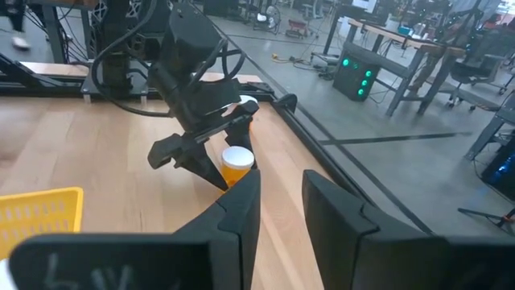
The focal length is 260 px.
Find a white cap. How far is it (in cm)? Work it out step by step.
Position in the image: (236, 155)
Endpoints: (222, 157), (253, 157)
Size in the image = 253 − 222 = 31 px
True size ≈ 4.3 cm
Depth = focal length × true size / size in the image = 260 × 4.3 / 31 = 36.1 cm
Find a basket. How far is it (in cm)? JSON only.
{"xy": [38, 213], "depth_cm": 26.2}
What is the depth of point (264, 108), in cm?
65.1
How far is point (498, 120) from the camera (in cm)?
256.2
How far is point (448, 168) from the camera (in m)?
2.403
